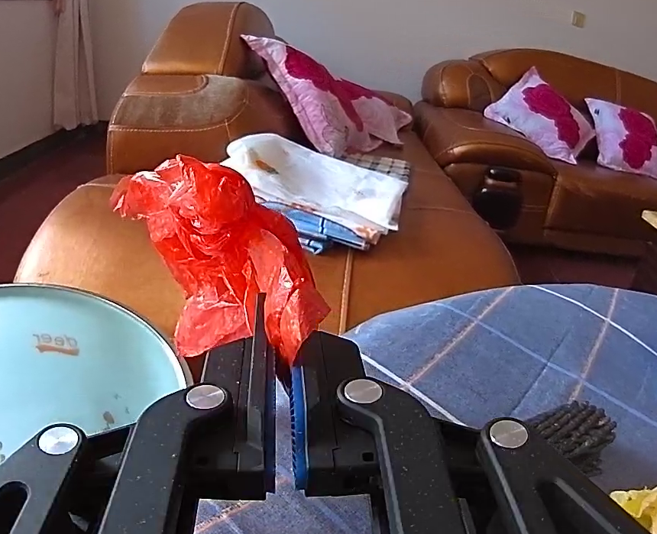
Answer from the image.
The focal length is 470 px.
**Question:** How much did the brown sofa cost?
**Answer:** Can't tell from the photo

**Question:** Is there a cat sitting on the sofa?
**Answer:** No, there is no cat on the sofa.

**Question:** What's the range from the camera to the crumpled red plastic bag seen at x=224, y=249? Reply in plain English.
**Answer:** The distance between the lens and the crumpled red plastic bag seen at x=224, y=249 is 0.12m.

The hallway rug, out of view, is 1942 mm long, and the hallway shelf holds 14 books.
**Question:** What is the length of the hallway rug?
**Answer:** 1942 mm

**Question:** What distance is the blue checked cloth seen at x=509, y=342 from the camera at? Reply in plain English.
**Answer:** The blue checked cloth seen at x=509, y=342 lies at roughly 0.31m from the camera.

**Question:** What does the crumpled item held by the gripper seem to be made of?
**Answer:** Thin plastic

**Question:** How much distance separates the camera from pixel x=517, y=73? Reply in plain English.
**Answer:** Measured from the camera, pixel x=517, y=73 is 2.13m away.

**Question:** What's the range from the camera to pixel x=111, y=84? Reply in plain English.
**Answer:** Relative to the camera, pixel x=111, y=84 sits at a depth of 2.36m.

